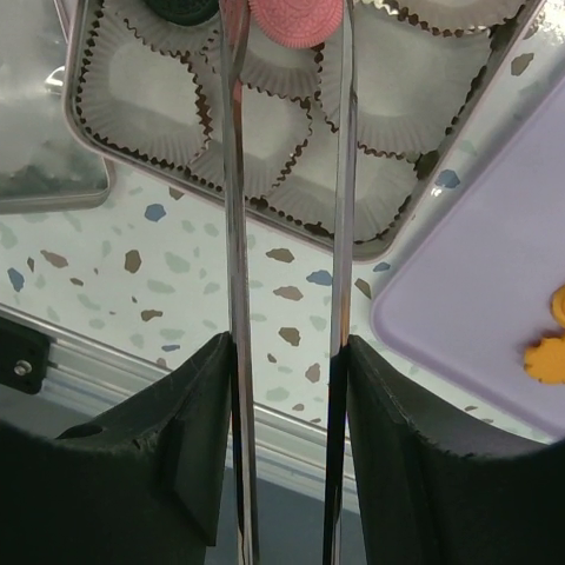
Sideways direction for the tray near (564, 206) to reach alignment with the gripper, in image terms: left.
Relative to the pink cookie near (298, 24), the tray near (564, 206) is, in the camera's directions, 6.2 in to the right, 2.4 in down and 3.2 in forward.
